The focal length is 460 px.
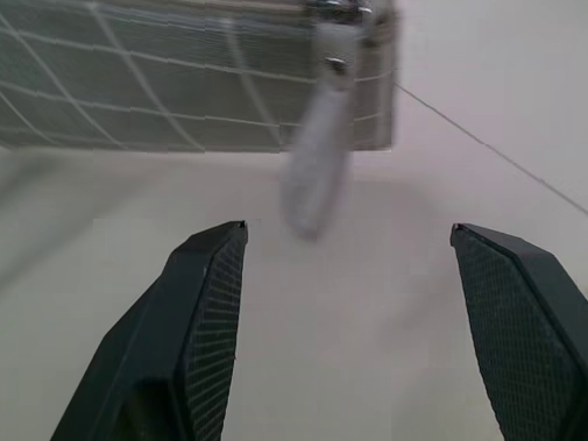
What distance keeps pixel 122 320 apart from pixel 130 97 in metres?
0.123

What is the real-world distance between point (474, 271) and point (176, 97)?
0.120 metres

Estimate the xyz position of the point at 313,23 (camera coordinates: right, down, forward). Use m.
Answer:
(0.006, -0.054, 0.124)

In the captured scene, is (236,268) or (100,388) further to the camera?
(236,268)

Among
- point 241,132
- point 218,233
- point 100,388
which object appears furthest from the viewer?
point 241,132

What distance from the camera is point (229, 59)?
0.142 meters

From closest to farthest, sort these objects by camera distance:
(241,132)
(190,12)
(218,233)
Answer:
(218,233)
(190,12)
(241,132)

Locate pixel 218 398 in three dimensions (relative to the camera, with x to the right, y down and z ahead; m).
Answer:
(-0.012, 0.028, 0.075)

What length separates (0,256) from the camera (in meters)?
0.205

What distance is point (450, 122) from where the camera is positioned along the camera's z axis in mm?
274

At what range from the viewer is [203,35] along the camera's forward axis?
0.438ft

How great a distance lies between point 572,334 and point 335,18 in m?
0.096

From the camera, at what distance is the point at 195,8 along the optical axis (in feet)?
0.413

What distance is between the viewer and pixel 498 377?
78 mm

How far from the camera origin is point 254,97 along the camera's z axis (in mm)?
158

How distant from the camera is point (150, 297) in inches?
2.76

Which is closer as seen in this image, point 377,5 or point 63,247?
point 377,5

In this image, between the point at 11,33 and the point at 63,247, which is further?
the point at 63,247

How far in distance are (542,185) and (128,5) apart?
220mm

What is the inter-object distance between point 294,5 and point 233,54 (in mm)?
26

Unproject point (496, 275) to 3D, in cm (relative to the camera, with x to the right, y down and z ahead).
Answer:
(3.5, 1.0, 7.9)

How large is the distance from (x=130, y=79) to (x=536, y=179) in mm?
211

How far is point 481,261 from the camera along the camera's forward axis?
88mm
